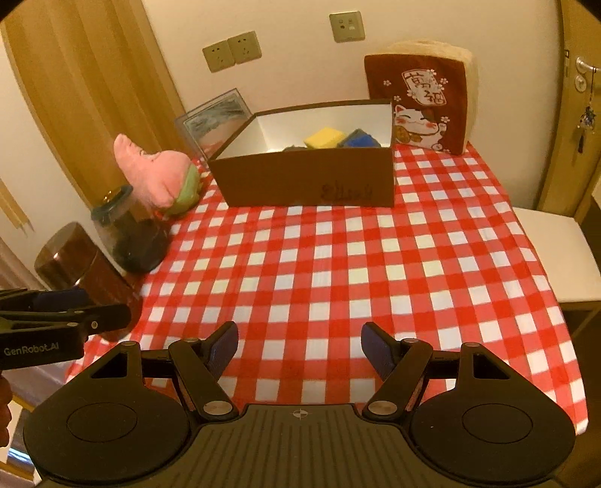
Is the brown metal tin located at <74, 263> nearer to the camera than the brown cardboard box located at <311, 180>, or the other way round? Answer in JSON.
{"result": "brown metal tin"}

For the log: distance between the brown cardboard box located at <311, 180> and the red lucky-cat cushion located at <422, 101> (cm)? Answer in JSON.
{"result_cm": 31.1}

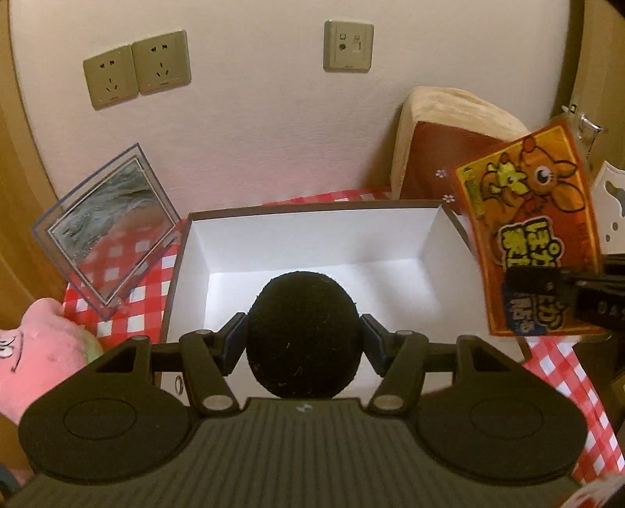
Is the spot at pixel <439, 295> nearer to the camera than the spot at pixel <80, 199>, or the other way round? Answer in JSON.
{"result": "spot at pixel <80, 199>"}

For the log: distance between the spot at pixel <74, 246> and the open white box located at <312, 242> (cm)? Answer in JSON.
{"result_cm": 33.4}

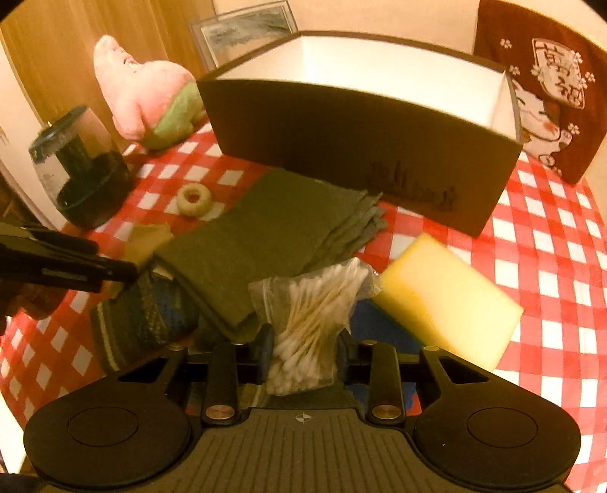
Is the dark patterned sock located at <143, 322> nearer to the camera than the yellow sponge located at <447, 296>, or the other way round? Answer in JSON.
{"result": "yellow sponge"}

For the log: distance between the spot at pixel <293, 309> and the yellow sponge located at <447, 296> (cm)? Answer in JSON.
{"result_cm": 11.4}

